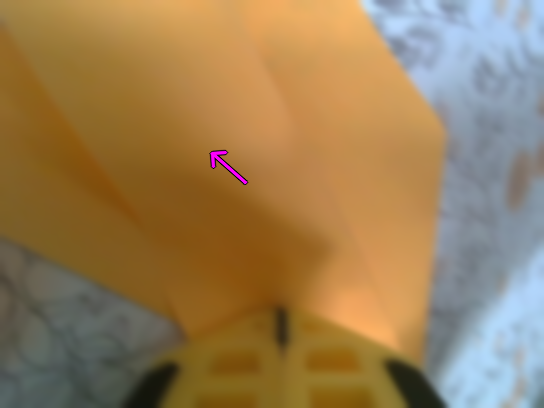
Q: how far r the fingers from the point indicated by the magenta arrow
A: 5.2 centimetres.
